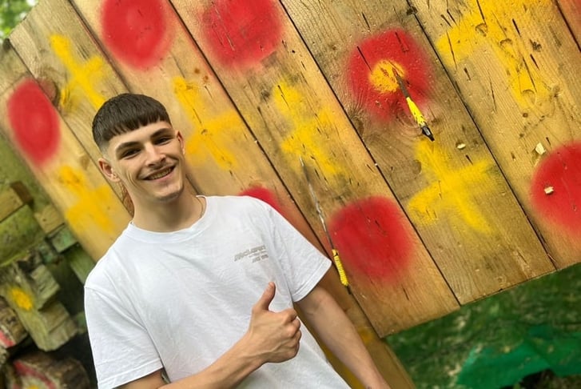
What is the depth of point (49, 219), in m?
1.979
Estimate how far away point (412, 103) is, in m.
1.493
